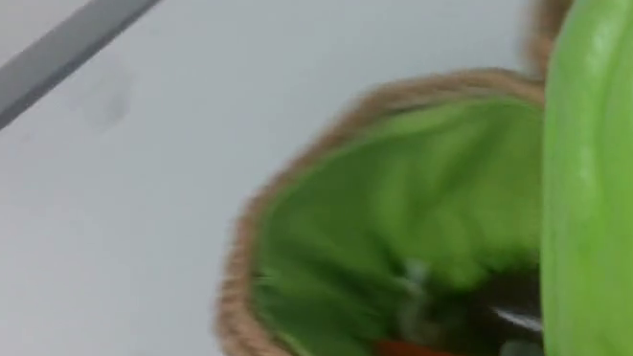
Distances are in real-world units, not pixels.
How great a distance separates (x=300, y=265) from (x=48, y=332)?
0.24 m

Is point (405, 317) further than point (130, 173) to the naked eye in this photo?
No

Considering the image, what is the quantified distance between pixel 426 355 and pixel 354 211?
7.2 cm

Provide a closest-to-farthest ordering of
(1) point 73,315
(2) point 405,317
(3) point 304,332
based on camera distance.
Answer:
(3) point 304,332
(2) point 405,317
(1) point 73,315

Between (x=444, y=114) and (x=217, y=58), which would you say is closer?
(x=444, y=114)

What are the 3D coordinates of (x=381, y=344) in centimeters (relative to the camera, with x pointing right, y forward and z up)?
(2.9, 39.1, -7.6)

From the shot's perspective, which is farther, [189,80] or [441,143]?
[189,80]

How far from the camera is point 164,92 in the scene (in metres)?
0.65

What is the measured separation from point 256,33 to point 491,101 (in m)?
0.32

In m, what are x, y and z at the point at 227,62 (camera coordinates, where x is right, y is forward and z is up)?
(-0.065, 0.649, 0.085)

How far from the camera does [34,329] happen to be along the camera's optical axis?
0.55 meters

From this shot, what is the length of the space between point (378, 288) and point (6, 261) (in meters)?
0.30

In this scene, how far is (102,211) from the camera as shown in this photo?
0.60 metres

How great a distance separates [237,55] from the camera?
0.65m

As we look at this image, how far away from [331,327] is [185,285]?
0.17 metres

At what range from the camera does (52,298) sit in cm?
56.1

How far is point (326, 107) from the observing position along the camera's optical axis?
0.58m

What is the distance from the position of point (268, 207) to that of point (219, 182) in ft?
0.70

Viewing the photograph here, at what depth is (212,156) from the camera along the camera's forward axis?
59.3 centimetres

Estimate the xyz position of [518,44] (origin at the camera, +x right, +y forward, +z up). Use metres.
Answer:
(0.130, 0.554, 0.087)

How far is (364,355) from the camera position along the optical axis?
14.88 inches

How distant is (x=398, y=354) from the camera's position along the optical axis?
1.260ft

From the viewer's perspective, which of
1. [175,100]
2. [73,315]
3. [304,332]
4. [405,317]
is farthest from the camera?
[175,100]
